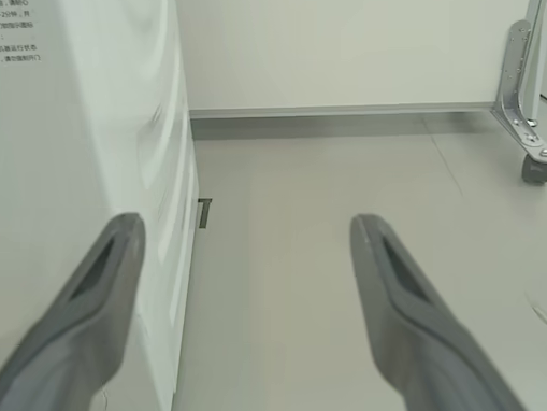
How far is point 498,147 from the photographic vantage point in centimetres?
104.3

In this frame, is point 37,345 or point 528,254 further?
point 528,254

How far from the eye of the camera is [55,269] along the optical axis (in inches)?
15.41

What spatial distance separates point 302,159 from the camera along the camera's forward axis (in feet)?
3.368

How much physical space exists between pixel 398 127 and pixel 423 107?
117 millimetres

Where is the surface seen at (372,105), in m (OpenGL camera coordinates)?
(0.180, 0.185, -1.002)

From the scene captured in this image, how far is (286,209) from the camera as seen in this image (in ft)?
2.912

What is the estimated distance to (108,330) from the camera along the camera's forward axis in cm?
8.2

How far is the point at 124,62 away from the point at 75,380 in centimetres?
38.0

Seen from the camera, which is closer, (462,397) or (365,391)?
(462,397)

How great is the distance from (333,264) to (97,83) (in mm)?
510

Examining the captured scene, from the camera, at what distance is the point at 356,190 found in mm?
934

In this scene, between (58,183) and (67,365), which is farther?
(58,183)

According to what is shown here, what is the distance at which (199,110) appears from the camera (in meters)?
0.993

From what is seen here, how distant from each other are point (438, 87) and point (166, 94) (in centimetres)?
57.2

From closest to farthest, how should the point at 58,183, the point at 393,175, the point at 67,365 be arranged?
1. the point at 67,365
2. the point at 58,183
3. the point at 393,175

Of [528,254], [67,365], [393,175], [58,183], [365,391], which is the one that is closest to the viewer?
[67,365]

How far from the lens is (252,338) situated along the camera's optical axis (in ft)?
2.159

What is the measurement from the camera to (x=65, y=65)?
0.996 ft

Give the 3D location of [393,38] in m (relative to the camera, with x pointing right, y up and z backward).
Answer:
(0.203, 0.288, -0.933)

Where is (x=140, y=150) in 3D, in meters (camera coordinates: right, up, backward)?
(-0.121, 0.050, -0.465)

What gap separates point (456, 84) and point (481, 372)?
3.221ft

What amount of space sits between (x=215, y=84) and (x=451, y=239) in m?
0.489
